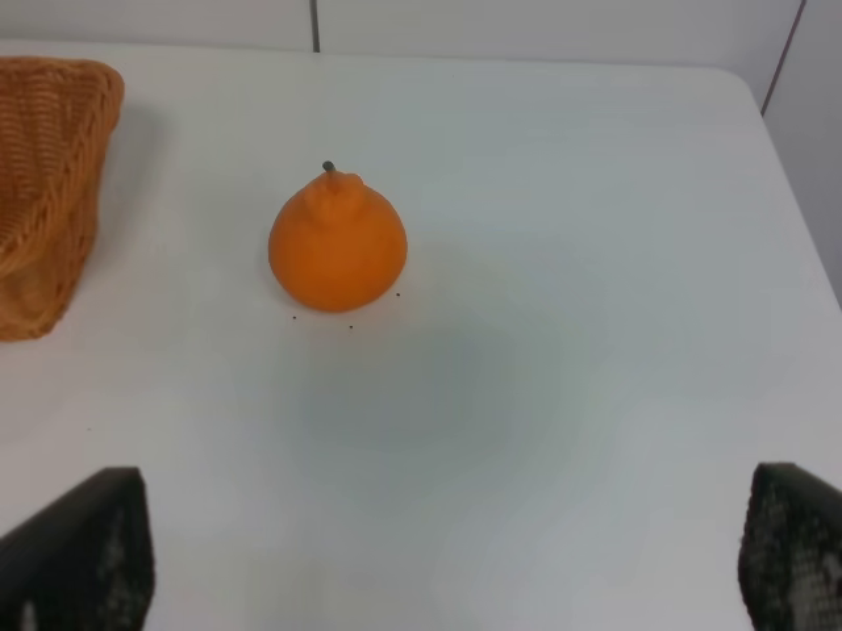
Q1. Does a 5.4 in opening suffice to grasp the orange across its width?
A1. yes

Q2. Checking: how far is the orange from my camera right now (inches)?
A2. roughly 17.5 in

